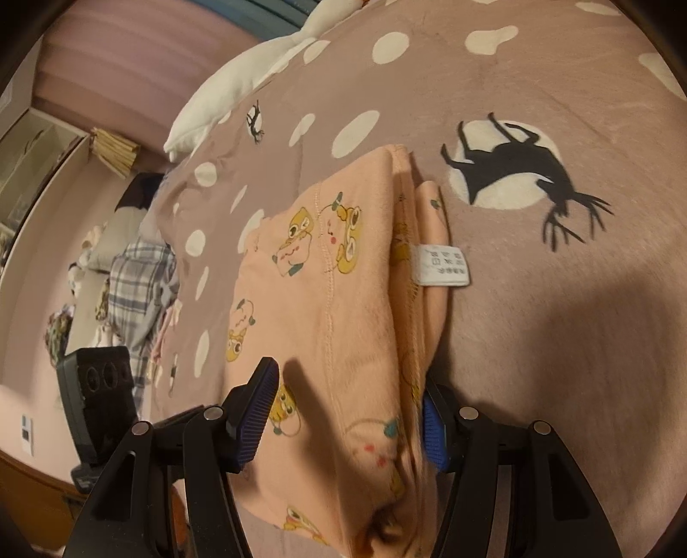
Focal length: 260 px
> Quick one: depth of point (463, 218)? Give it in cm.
Point (463, 218) sits about 11.4 cm away.
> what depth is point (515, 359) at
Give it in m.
Depth: 0.080 m.
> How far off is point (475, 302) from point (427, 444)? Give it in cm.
They're about 5.9 cm apart.
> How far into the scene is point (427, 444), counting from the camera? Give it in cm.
7.8 cm from the camera.
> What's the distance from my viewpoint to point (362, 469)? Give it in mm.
Approximately 77 mm.
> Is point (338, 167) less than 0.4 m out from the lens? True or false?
true
